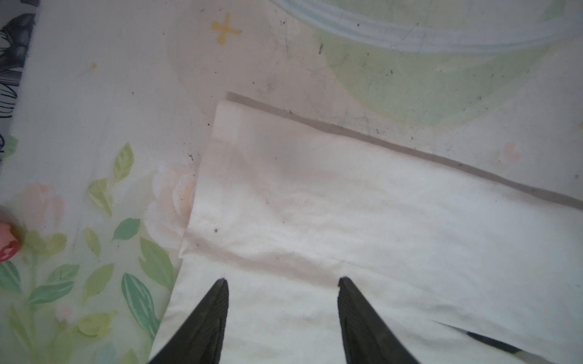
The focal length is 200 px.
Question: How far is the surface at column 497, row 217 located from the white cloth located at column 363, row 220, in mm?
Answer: ~108 mm

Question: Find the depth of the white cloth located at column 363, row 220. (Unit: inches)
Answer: I'd say 6.6 in.

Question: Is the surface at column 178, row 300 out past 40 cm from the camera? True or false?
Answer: False.

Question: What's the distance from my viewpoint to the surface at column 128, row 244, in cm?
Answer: Looks like 17.8 cm.

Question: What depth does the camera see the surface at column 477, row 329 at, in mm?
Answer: The surface at column 477, row 329 sits about 169 mm away.

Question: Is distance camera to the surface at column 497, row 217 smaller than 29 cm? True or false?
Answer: True.

